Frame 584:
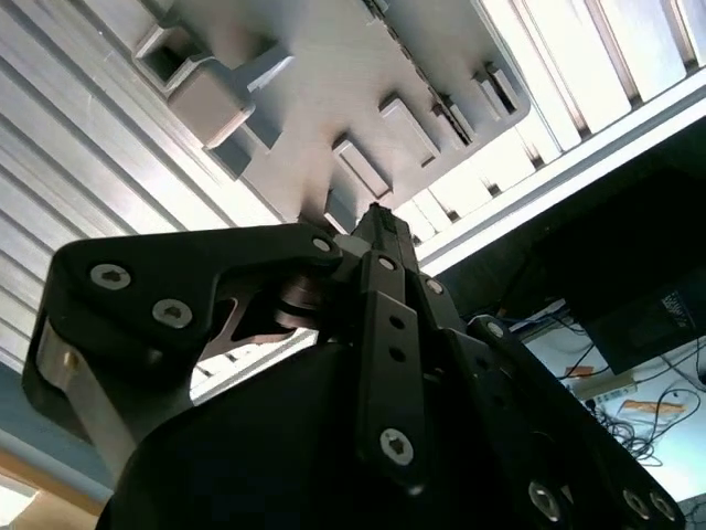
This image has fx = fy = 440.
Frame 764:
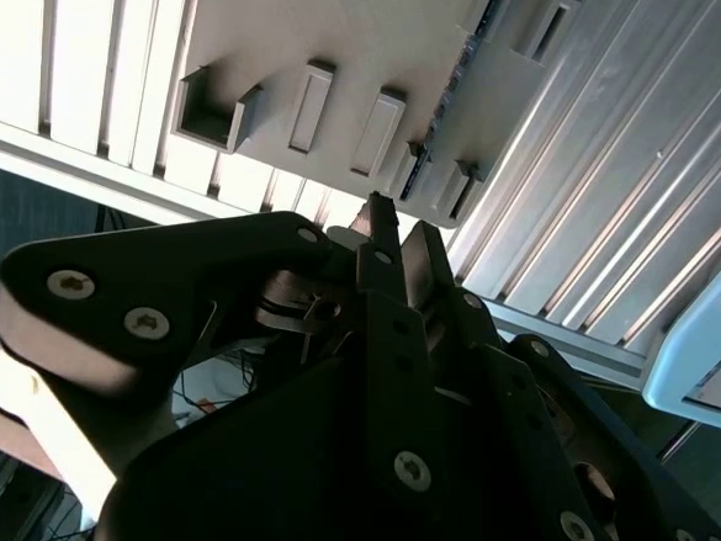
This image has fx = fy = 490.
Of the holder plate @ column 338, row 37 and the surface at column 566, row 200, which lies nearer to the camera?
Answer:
The holder plate @ column 338, row 37.
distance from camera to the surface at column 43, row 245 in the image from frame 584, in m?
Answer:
0.41 m.
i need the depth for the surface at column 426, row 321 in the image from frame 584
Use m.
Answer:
0.11 m.
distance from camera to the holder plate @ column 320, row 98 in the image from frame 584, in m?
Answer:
0.32 m.
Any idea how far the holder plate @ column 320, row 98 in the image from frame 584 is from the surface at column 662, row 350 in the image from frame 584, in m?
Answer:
1.13 m.
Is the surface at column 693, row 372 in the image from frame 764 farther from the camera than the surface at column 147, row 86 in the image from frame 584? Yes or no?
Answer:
Yes.
